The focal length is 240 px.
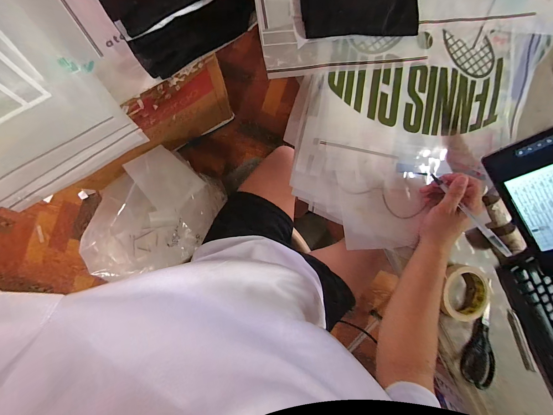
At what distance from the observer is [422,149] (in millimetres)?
415

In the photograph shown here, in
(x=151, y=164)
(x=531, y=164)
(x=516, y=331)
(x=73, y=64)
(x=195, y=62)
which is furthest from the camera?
(x=151, y=164)

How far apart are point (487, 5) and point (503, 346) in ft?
2.052

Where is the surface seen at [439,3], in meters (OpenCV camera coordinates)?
(0.288, -0.360, 0.430)

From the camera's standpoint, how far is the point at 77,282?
1081 mm

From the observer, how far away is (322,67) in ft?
1.307

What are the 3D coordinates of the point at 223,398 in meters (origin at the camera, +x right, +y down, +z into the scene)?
(-0.038, 0.139, 0.177)

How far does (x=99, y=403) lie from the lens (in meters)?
0.145

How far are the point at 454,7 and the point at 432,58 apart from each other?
10.8cm

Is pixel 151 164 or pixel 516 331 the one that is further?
pixel 151 164

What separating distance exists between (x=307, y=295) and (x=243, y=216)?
0.259 metres

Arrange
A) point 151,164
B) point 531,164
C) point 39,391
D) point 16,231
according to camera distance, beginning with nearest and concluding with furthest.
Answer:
point 39,391
point 531,164
point 151,164
point 16,231

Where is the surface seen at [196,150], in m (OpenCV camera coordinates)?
(-0.366, -0.260, 1.112)

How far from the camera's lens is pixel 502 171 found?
404mm

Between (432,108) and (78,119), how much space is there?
607 millimetres

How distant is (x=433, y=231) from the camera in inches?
15.26

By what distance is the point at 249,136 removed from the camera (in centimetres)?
112.7

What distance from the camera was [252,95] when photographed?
3.713 ft

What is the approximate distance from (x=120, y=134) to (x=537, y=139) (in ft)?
2.456

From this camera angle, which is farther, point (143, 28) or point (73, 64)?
point (143, 28)

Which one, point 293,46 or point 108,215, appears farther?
point 108,215

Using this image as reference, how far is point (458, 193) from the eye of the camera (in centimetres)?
35.8

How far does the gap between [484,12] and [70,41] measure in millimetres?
679
